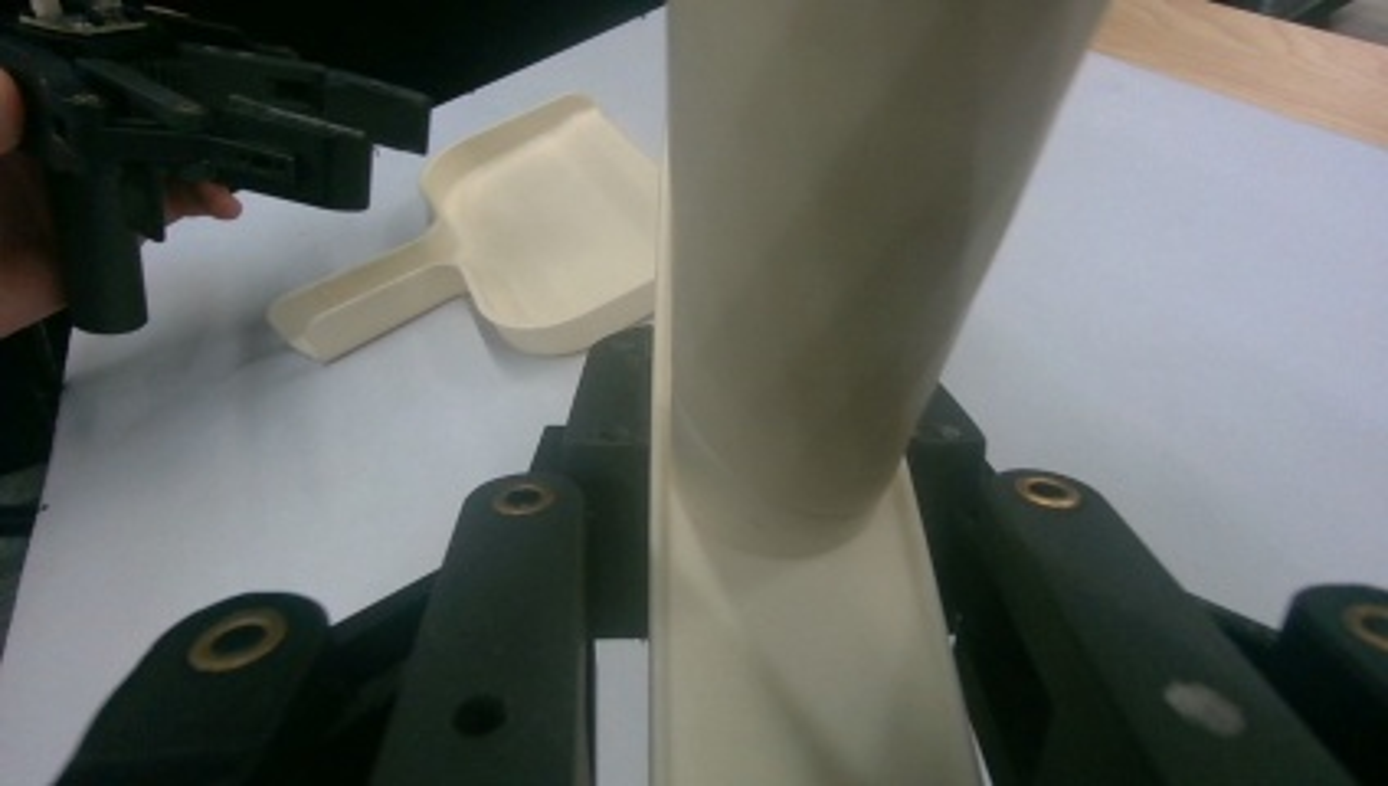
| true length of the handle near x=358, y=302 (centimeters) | 8.1 |
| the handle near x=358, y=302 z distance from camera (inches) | 11.4 |
